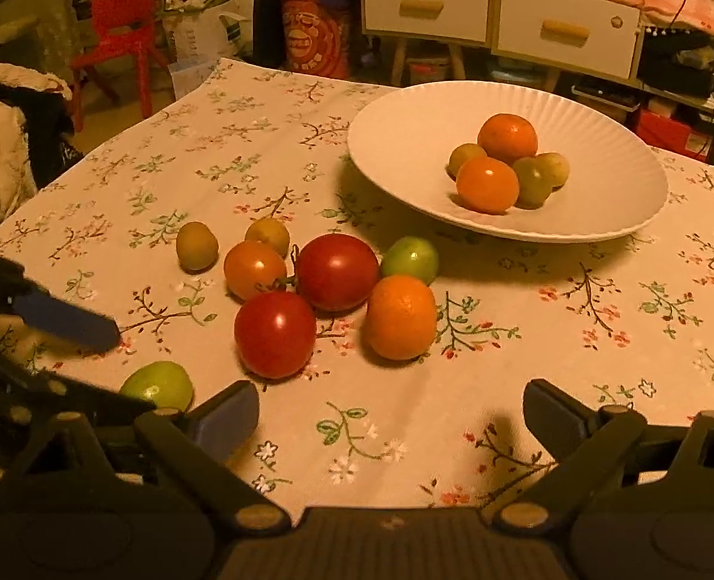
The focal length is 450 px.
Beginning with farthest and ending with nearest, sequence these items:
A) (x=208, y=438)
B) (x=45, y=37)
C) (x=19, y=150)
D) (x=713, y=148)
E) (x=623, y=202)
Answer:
(x=45, y=37), (x=713, y=148), (x=19, y=150), (x=623, y=202), (x=208, y=438)

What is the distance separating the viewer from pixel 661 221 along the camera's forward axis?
25.8 cm

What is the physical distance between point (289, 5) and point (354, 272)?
139.6cm

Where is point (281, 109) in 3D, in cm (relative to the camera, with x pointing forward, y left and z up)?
(41.5, 7.7, 17.8)

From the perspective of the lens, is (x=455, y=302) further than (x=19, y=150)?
No

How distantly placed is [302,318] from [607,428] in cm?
13.4

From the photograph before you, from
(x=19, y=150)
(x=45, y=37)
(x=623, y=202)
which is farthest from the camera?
(x=45, y=37)

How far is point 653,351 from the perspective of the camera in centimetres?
18.4

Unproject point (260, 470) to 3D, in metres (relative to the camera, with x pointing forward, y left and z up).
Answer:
(0.166, 0.039, -0.072)

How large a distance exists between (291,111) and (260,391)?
1.001 feet

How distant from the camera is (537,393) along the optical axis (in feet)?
0.40

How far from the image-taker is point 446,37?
1.07 m

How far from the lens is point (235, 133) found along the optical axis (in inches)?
14.82

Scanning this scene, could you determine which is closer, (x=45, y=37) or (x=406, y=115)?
(x=406, y=115)

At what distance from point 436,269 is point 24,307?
0.668 ft

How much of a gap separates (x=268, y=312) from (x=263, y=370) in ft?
0.08

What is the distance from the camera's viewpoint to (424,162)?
0.955 ft

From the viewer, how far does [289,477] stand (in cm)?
16.4

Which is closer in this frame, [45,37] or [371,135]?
[371,135]

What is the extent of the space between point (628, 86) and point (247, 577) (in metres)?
1.24

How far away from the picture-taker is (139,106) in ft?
4.76

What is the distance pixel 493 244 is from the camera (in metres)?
0.25

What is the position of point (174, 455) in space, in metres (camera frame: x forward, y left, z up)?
(0.073, 0.033, -0.030)
